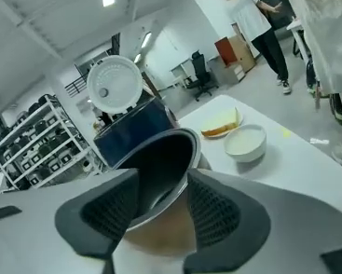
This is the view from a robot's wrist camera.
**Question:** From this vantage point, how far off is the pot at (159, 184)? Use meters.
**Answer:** 0.355 meters

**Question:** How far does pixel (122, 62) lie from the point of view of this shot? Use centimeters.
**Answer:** 53.9 centimeters

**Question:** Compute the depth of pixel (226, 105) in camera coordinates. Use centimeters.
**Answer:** 60.1 centimeters

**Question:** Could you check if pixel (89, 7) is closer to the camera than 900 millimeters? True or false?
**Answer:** false

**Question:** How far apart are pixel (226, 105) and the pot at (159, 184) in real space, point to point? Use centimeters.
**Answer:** 44.5 centimeters

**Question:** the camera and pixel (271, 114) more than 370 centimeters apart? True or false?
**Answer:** false

